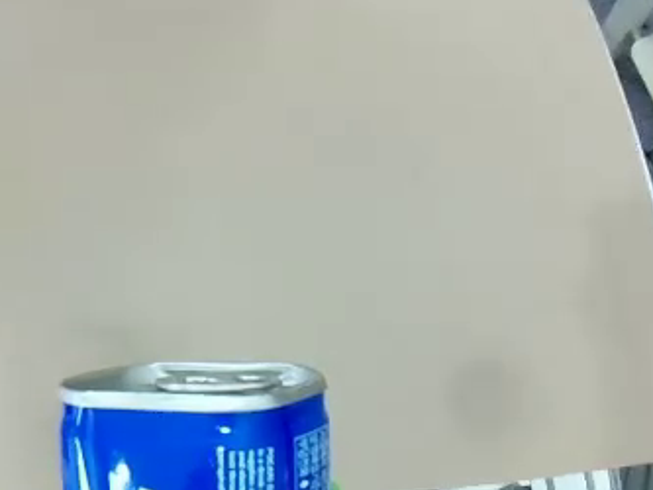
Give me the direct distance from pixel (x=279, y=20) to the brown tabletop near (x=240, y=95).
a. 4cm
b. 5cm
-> b.
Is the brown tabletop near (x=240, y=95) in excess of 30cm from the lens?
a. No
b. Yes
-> b.
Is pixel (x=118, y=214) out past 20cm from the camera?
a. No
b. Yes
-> b.
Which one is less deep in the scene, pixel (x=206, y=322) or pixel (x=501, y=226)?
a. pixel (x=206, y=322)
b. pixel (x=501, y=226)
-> b.
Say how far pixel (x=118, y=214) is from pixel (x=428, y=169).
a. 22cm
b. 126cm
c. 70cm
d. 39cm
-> a.
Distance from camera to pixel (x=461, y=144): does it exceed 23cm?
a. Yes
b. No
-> a.
